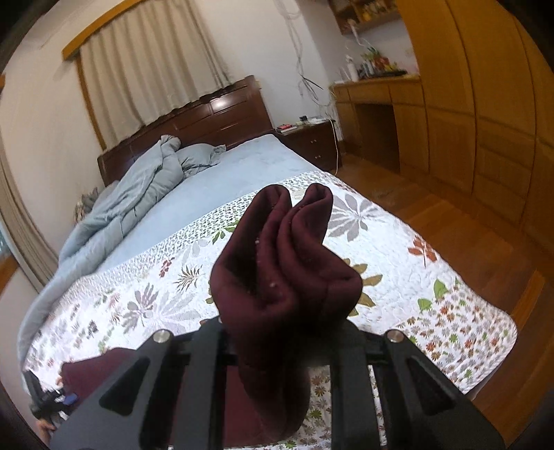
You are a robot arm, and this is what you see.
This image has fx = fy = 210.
How far does the spot at pixel (x=455, y=189) lie from the point of view of this shot in centimeters?
Answer:
93.4 centimetres
please estimate depth for the spot at pixel (x=332, y=73)
Give it in centimeters.
Answer:
169.9 centimetres
Is it the case that the spot at pixel (x=420, y=214) lies farther from the camera than the spot at pixel (x=253, y=377)? (yes/no)
Answer:
yes
please estimate depth for the spot at pixel (x=390, y=227)
Give it in centimeters.
Answer:
38.6 centimetres
What's the depth to the spot at pixel (x=214, y=119) in centimeters?
Answer:
163.3 centimetres
What's the distance to the spot at pixel (x=153, y=67) from the camera position in centimeters?
Answer:
122.9 centimetres
